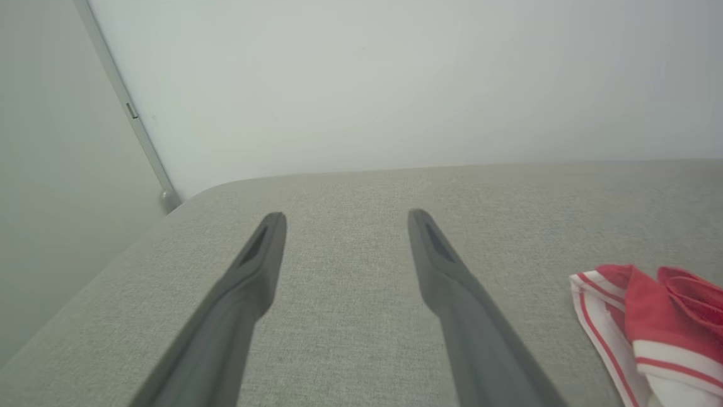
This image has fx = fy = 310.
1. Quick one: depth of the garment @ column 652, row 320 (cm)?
17.2 cm
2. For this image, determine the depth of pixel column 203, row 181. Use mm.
814 mm
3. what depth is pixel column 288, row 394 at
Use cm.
20.2 cm
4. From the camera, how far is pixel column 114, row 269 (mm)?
363 mm
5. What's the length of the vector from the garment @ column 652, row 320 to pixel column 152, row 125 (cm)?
94.1 cm
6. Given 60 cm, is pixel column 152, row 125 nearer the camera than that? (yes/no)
no
